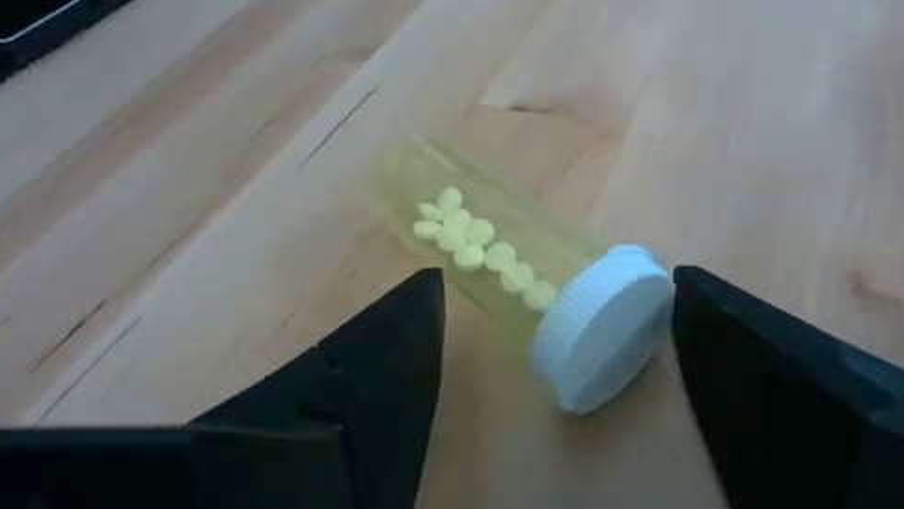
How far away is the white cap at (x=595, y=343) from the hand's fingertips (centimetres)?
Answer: 1.1 centimetres
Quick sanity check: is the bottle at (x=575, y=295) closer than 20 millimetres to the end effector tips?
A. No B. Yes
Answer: B.
